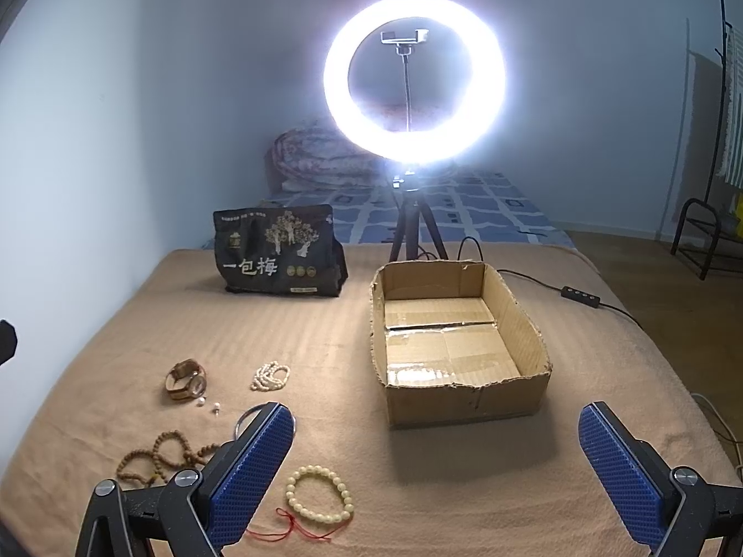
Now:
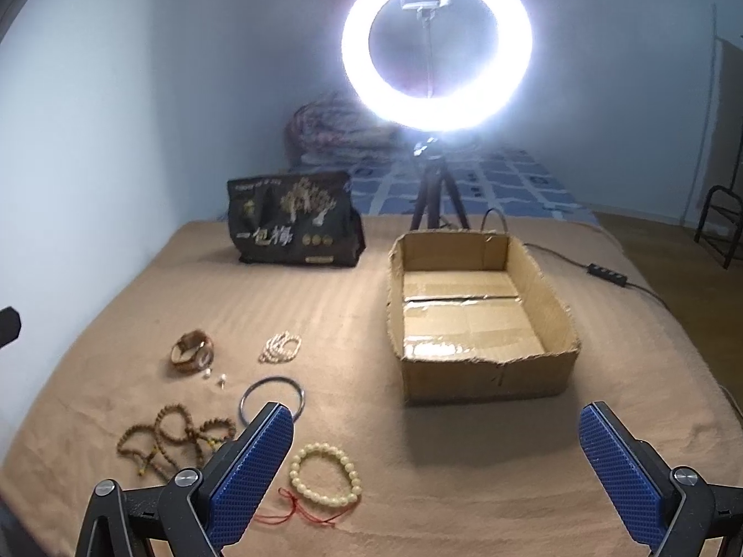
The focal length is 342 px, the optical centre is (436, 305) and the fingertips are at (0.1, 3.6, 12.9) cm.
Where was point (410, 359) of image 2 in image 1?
[394, 386]
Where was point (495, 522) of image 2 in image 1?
[478, 532]
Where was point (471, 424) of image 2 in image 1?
[452, 444]
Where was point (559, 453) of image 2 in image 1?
[536, 467]
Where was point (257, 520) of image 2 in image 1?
[257, 538]
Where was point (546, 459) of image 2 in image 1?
[524, 474]
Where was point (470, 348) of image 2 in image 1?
[449, 373]
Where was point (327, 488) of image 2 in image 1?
[321, 507]
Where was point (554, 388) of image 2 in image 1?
[528, 409]
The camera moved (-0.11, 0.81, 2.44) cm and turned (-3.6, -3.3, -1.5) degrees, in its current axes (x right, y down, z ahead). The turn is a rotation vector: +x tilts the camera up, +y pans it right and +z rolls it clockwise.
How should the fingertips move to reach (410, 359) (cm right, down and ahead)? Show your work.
Match in image 1: (394, 386)
Lens distortion: small
Corrected for the turn = (394, 386) rotated by (3.6, 3.3, 1.5) degrees = (412, 362)
Disparity in y = 362 - 359 = 3 px, too small to triangulate
Depth by eye ≈ 26.3 cm
Right of the camera = (x - centre x) · depth / focal length = (410 - 436) · 26.3 / 342 = -2.0 cm
Down from the camera = (y - centre y) · depth / focal length = (359 - 305) · 26.3 / 342 = 4.2 cm
Offset = (right, down, depth) - fingertips = (-2.0, 4.2, 26.3) - (0.1, 3.6, 12.9) = (-2.1, 0.6, 13.4) cm
Would closing now pinch that exact spot? no
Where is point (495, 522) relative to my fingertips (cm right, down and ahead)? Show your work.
Match in image 1: (478, 532)
Lens distortion: too large to triangulate
Depth by eye ≈ 21.8 cm
Right of the camera ≈ 4.5 cm
Down from the camera ≈ 16.4 cm
Offset = (right, down, depth) - fingertips = (4.5, 16.4, 21.8) - (0.1, 3.6, 12.9) = (4.4, 12.8, 8.9) cm
Would closing now pinch that exact spot? no
